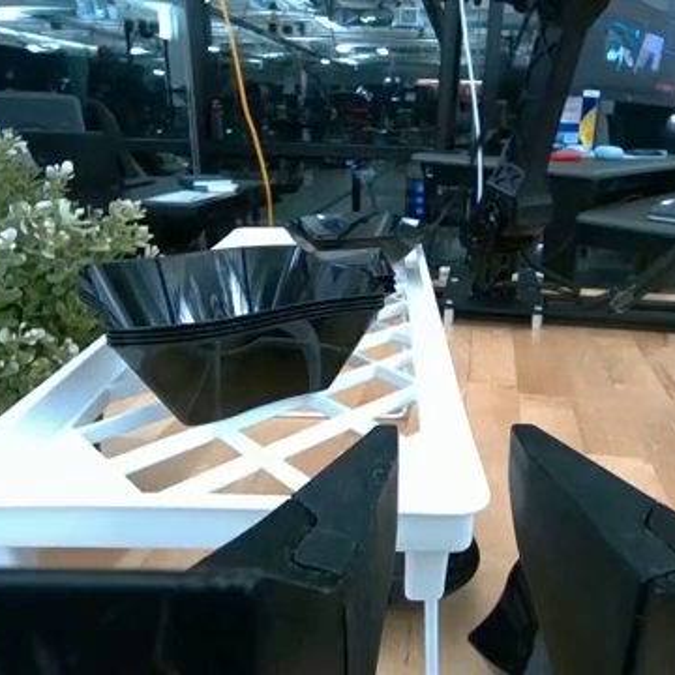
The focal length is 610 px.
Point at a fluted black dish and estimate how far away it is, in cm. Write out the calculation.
Pixel: (246, 321)
Edge pixels: (114, 347), (376, 318)
Size in pixels = √((376 − 114)² + (347 − 318)²) = 264 px
Real size ≈ 8.0 cm
Depth = focal length × real size / size in pixels = 610 × 8.0 / 264 = 18.5 cm
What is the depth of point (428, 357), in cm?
22.9
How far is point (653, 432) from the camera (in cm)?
50.2
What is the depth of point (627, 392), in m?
0.573
